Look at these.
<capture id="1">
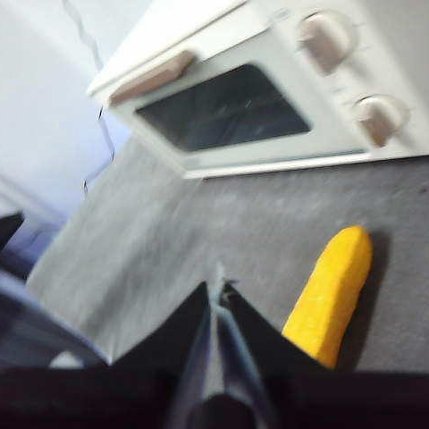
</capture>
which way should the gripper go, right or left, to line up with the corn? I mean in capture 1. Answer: right
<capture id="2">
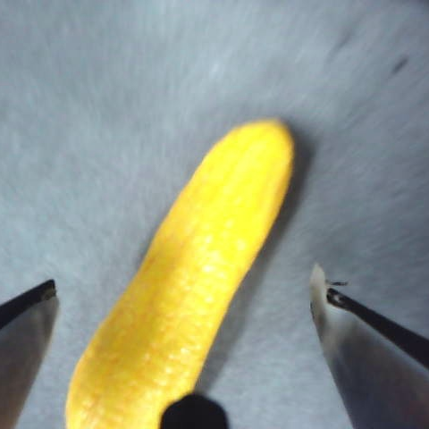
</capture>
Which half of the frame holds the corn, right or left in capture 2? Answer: left
